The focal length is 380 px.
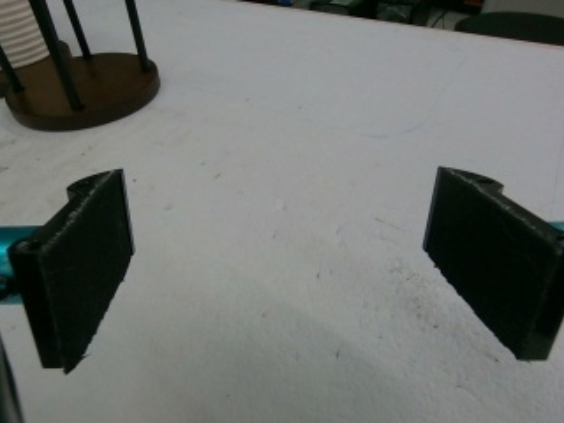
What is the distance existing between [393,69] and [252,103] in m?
0.12

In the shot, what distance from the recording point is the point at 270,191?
7.63 inches

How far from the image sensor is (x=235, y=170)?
207mm

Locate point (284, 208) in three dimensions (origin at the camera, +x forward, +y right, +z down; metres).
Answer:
(0.184, 0.001, -0.001)

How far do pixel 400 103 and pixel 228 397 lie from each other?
8.45 inches

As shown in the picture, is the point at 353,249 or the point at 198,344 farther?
the point at 353,249

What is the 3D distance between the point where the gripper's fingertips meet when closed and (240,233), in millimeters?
62

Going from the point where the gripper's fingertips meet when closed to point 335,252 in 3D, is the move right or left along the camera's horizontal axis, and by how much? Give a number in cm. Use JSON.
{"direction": "right", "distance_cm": 2.4}

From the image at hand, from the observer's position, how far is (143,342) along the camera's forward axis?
0.13 metres

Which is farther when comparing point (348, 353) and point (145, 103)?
point (145, 103)

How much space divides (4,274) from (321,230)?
0.13 metres

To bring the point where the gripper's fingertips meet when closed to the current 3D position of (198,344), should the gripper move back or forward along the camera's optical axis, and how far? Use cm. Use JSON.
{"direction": "forward", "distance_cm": 2.0}

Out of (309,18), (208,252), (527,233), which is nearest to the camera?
(527,233)

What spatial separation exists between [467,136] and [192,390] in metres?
0.20

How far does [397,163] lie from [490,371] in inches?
4.46

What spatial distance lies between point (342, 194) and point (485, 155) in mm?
87

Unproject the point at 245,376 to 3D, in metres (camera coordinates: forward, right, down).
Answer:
(0.125, -0.012, 0.054)

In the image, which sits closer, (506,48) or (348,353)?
(348,353)

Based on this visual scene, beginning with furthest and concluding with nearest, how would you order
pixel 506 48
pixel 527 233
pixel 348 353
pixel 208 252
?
pixel 506 48 → pixel 208 252 → pixel 348 353 → pixel 527 233

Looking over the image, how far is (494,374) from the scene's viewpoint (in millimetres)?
129

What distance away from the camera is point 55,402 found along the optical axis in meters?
0.12

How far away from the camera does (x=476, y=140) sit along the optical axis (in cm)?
22.9

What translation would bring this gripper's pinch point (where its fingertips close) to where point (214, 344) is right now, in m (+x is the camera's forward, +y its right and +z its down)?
(0.020, -0.023, 0.040)

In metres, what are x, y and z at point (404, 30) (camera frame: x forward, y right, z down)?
(0.366, 0.113, -0.168)

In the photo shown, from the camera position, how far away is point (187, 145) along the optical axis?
0.733 ft

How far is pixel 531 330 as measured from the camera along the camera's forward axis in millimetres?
76

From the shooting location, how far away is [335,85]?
281 millimetres
